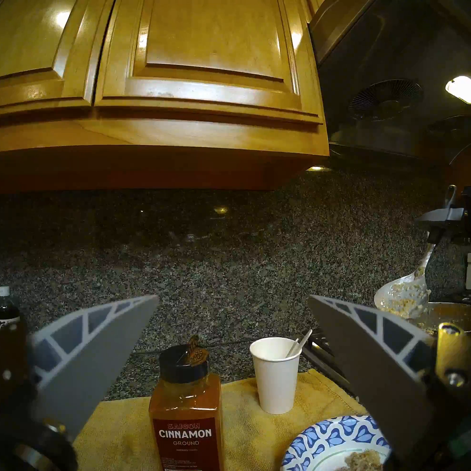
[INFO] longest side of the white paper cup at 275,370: 5 inches
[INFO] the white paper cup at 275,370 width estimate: 3 inches
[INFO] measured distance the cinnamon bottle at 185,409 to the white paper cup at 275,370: 7 inches
